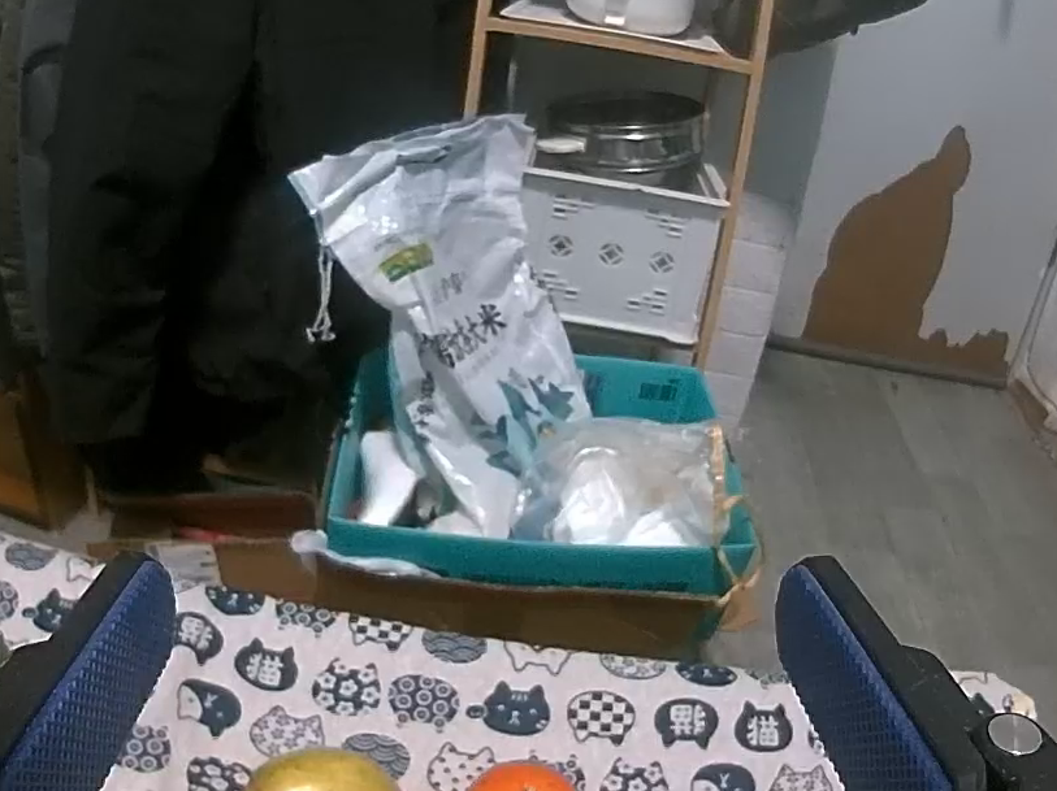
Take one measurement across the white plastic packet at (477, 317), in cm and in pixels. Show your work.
Physical span: about 28.4 cm
Endpoints: (402, 136), (533, 451)
Span in pixels = sqrt((533 - 402)^2 + (451 - 136)^2) = 341 px
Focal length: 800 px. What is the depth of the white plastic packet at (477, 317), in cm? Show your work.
Distance from the camera = focal length * physical span / span in pixels = 800 * 28.4 / 341 = 66.6 cm
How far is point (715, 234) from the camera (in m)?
0.79
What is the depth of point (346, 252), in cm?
60.8
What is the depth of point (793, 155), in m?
1.07
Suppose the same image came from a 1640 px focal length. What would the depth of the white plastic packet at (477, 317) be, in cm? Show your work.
Distance from the camera = focal length * physical span / span in pixels = 1640 * 28.4 / 341 = 136.6 cm
